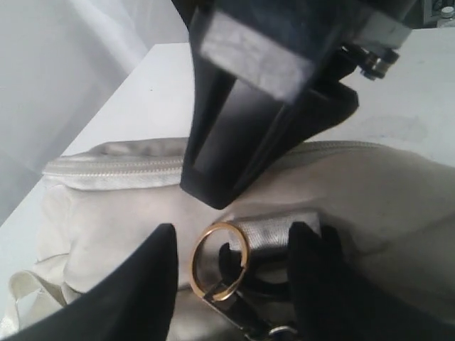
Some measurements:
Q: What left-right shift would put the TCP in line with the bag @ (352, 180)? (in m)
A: right: 0.046 m
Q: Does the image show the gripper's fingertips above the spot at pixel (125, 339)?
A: yes
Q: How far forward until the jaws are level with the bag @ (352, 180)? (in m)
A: approximately 0.019 m
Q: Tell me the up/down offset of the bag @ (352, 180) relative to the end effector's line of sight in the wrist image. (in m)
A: up: 0.016 m
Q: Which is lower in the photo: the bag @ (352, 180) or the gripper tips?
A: the gripper tips
